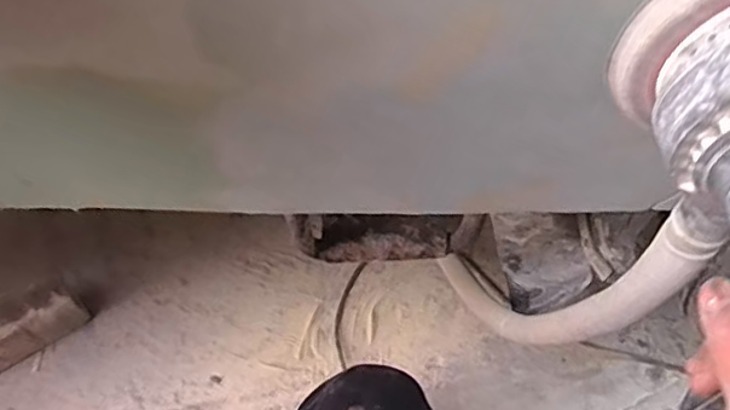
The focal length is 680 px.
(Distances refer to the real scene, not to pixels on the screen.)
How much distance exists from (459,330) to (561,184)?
2.000 ft

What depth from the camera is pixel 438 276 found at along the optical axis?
1097 mm

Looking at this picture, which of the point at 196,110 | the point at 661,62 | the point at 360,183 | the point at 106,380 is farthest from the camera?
the point at 106,380

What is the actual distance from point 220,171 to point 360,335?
64.9 centimetres

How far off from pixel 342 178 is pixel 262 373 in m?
0.634

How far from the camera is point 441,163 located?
0.444 m

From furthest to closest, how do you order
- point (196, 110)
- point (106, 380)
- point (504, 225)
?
point (106, 380), point (504, 225), point (196, 110)

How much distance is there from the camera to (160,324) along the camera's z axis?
3.589 ft

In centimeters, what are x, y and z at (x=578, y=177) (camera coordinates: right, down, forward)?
(14.8, -1.9, 46.6)

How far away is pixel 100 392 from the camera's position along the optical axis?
103.5 centimetres

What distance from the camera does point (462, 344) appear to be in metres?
1.036

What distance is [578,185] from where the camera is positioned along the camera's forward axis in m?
0.478

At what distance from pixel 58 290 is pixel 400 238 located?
65.7cm

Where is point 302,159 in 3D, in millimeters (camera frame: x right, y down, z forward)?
(-40, -30, 440)

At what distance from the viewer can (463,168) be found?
452 mm

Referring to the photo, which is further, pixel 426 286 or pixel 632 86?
pixel 426 286

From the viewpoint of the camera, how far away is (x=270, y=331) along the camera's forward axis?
107.0cm

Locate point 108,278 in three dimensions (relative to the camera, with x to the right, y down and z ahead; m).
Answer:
(-0.452, 0.130, 1.199)

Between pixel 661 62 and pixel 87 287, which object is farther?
pixel 87 287

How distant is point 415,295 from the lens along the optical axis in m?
1.086

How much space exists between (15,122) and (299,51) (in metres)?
0.171

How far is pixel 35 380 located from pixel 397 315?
1.867ft

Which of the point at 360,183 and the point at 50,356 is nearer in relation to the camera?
the point at 360,183
